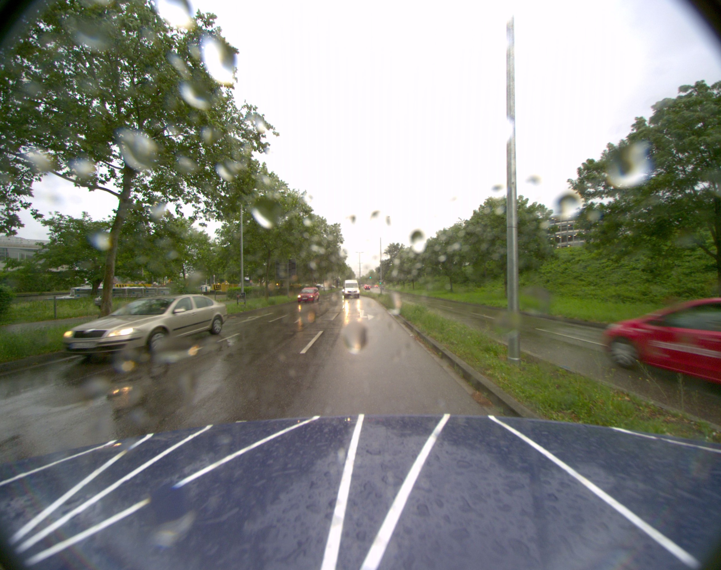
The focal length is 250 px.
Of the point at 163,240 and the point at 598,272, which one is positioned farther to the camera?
the point at 598,272

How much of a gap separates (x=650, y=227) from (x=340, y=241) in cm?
4338

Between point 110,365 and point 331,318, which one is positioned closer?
point 110,365

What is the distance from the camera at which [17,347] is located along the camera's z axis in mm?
5706

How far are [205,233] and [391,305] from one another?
44035mm

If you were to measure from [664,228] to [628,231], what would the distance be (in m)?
0.88

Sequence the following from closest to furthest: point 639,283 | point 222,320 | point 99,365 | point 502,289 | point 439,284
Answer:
point 99,365 → point 222,320 → point 639,283 → point 502,289 → point 439,284

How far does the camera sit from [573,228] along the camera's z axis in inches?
495

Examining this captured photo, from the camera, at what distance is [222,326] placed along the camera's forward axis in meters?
9.29

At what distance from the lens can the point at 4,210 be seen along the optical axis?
9.28 metres

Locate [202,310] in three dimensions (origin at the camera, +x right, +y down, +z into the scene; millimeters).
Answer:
(-5462, 767, 8654)

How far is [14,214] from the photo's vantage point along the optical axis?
874 cm

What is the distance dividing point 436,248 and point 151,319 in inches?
1426

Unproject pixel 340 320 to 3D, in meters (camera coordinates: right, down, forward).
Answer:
(-1.07, 1.61, 12.42)

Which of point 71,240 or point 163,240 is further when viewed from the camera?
point 71,240

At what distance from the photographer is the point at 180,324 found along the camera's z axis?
23.4 ft

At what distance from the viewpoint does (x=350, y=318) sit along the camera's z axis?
42.3 feet

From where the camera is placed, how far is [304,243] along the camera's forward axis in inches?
1068

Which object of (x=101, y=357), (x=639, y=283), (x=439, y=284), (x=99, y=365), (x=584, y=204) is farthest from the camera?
(x=439, y=284)

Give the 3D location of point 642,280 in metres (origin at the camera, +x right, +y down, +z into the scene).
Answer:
(19.22, -0.48, 17.37)

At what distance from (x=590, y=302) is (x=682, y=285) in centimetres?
398

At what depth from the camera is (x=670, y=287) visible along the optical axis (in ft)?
49.0

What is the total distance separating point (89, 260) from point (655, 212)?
37241 mm
